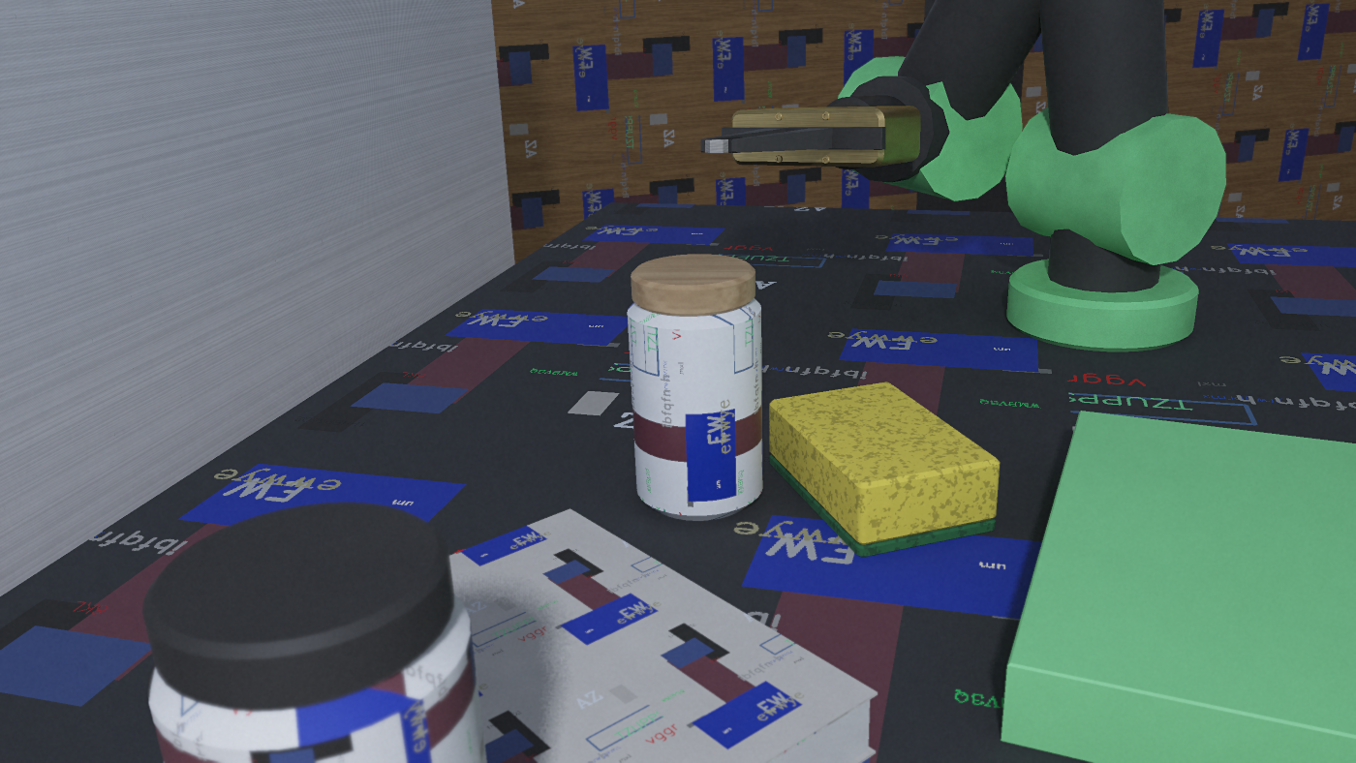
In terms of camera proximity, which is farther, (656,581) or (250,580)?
(656,581)

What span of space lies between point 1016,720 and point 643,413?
8.98 inches

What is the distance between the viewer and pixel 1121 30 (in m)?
0.693

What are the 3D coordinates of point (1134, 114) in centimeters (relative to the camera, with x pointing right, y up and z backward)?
(29.3, 17.1, -71.8)

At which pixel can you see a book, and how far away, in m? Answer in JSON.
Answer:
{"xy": [637, 661], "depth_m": 0.402}

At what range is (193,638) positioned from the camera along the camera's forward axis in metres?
0.205

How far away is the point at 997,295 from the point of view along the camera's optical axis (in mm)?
886

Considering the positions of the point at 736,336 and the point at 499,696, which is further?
the point at 736,336

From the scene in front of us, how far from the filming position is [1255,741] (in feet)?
1.163

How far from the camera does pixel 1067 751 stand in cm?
38.3

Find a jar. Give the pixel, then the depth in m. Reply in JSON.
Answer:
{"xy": [696, 385], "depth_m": 0.522}

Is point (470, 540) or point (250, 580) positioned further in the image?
point (470, 540)

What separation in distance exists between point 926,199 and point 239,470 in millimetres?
1148

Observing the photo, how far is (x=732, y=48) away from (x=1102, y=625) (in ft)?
8.600

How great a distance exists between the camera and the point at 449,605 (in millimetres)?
232

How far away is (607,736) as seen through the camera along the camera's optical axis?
36.4cm

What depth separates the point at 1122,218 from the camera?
2.349 ft

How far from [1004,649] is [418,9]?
2.905 feet

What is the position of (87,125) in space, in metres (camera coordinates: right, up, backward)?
(-0.373, 0.162, -0.707)
